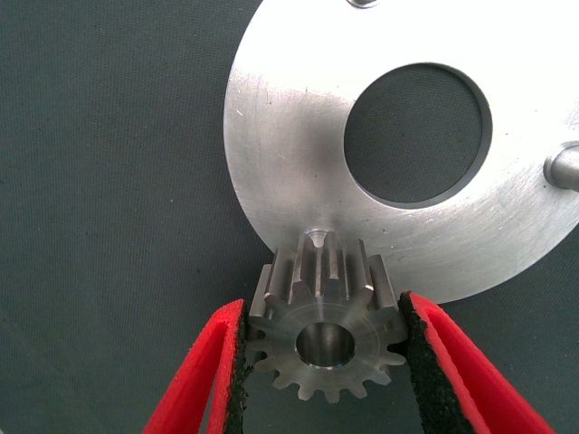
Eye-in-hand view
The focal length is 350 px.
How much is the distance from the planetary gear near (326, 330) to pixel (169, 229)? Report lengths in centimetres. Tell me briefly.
Just about 8.7 cm.
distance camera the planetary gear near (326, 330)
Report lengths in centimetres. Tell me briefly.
Its depth is about 9.3 cm.
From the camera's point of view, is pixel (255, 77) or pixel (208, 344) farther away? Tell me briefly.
Pixel (255, 77), I'd say.
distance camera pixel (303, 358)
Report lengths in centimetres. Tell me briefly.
Roughly 9.4 cm.
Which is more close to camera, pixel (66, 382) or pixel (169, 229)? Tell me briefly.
The nearer one is pixel (169, 229).
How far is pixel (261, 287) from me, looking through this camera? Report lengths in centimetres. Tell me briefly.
It's 9.6 cm away.
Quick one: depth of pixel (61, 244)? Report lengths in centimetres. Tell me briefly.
15.7 cm.
